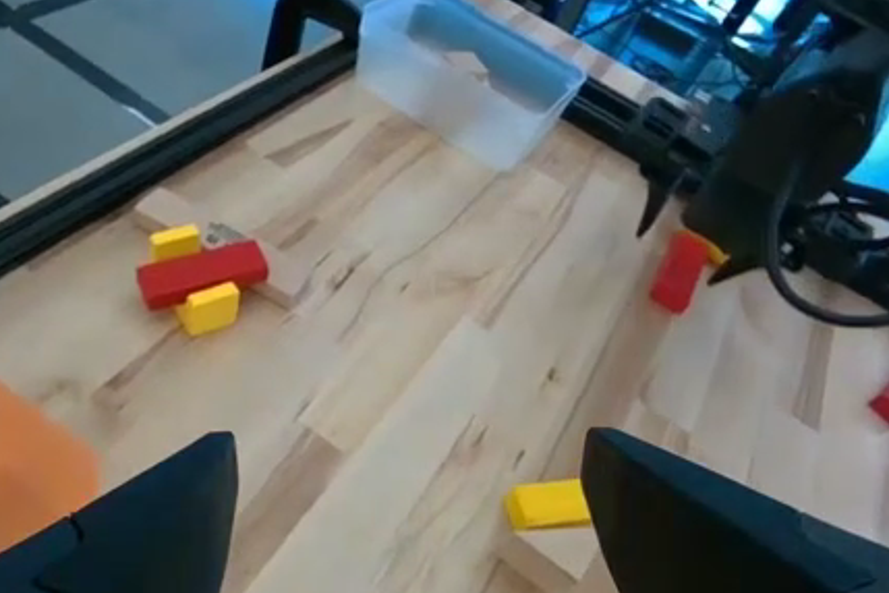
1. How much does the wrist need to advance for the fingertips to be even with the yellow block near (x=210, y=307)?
About 0.281 m.
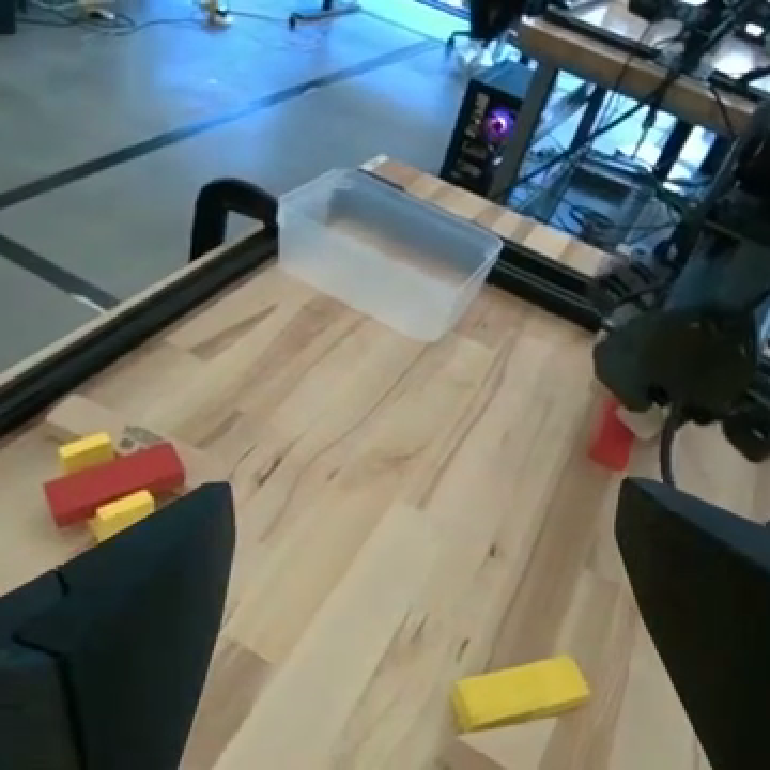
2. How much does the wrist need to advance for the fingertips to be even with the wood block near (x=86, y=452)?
About 0.274 m.
